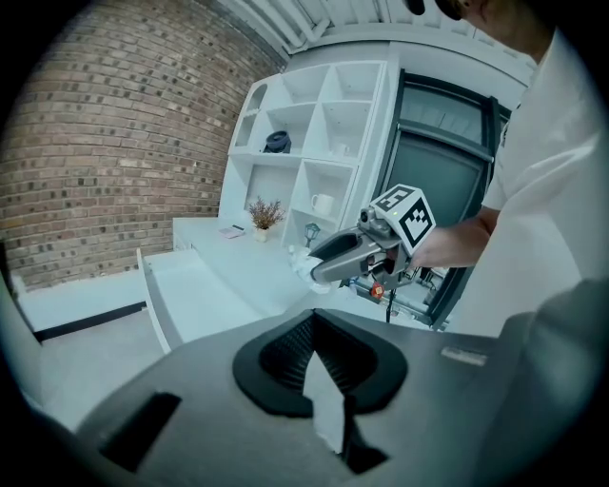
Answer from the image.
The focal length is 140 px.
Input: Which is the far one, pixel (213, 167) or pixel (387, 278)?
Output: Farther: pixel (213, 167)
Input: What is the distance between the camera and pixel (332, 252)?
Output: Roughly 24.3 cm from the viewpoint.
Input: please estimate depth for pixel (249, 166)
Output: I'd estimate 114.8 cm.
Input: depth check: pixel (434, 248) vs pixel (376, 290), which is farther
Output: I'd go with pixel (376, 290).
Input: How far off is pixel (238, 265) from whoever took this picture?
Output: Approximately 55.4 cm.
